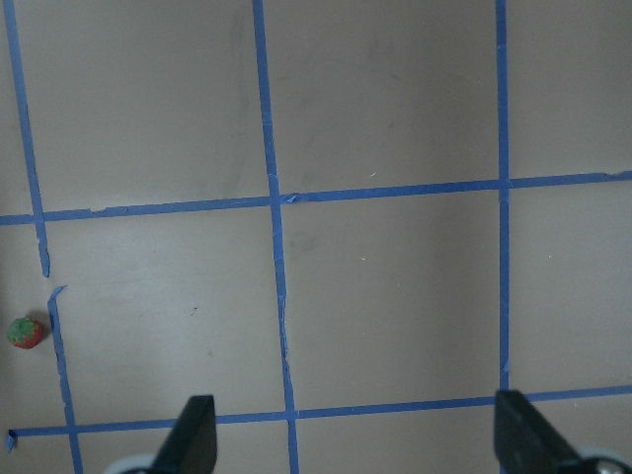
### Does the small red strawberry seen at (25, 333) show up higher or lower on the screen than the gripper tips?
Higher.

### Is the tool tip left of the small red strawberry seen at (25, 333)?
Nope.

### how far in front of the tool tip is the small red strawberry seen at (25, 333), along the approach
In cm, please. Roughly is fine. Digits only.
29

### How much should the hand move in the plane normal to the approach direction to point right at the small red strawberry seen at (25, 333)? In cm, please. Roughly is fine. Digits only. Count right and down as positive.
(-31, 7)

